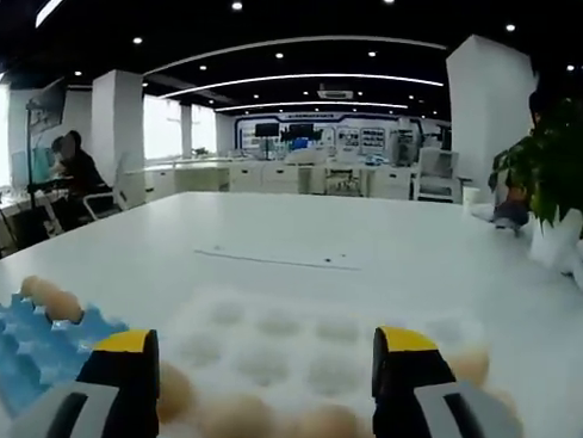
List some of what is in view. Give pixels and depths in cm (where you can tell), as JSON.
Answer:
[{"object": "white tray", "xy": [273, 337], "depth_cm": 19.7}, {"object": "plant", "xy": [565, 176]}, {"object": "seated person", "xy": [76, 176]}, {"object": "egg tray", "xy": [30, 355]}]

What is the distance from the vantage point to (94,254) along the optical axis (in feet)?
1.29

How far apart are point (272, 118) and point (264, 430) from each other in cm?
631.8

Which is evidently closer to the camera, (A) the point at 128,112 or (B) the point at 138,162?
(A) the point at 128,112

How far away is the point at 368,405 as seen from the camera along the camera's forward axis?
12.5cm

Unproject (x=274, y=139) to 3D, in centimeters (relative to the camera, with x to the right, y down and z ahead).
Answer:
(-36.9, -187.2, 570.0)

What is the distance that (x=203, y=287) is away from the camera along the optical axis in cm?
32.7

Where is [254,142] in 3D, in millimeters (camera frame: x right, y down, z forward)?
(-895, -1897, 6013)

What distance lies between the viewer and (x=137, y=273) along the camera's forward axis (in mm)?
344

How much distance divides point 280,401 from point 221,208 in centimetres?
70.2

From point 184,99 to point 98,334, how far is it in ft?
21.32

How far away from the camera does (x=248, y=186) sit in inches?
109.40

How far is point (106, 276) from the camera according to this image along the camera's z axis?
32.2cm

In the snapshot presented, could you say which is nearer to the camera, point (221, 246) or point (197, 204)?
point (221, 246)

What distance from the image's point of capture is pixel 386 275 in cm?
36.6

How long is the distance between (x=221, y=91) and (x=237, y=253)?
6049 mm

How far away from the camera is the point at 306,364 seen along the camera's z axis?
16.6cm

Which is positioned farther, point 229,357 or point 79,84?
point 79,84
